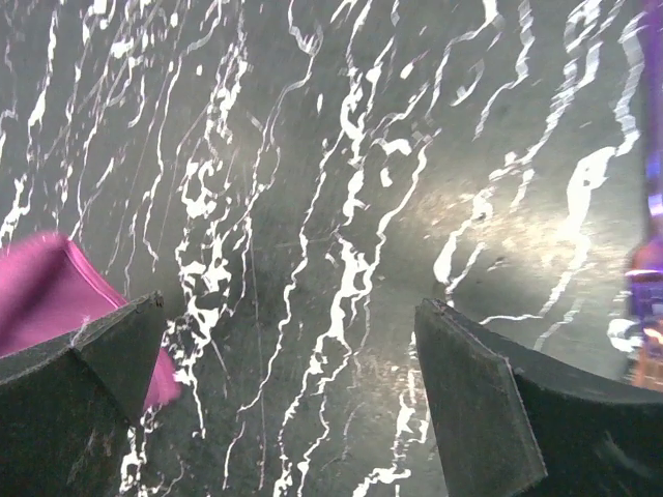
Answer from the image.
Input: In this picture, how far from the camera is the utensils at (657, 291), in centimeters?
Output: 24.1cm
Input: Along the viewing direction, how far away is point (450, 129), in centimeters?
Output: 27.6cm
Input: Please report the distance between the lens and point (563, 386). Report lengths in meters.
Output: 0.073m
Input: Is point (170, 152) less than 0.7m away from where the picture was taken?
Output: yes
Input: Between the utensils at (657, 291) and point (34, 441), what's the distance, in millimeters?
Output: 277mm
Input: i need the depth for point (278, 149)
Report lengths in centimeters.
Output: 31.1cm
